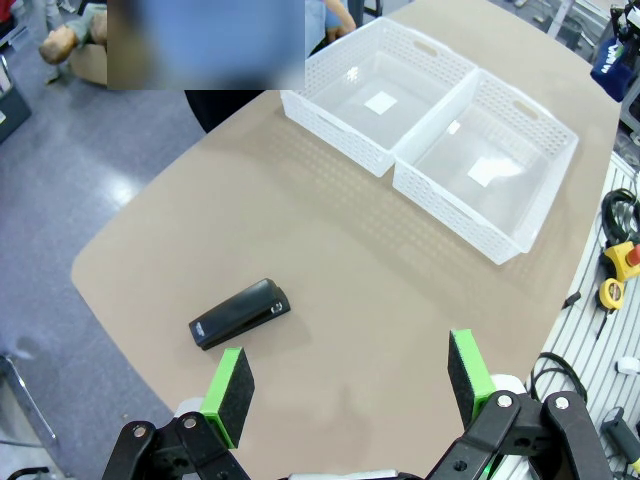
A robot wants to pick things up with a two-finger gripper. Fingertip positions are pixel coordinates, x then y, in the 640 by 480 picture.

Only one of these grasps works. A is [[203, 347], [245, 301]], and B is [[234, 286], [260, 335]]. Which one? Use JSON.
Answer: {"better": "B", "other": "too_narrow"}

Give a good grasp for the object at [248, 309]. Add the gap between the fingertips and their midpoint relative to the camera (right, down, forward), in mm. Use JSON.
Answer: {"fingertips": [[232, 288], [252, 339]], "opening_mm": 66, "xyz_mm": [-91, 78, 413]}

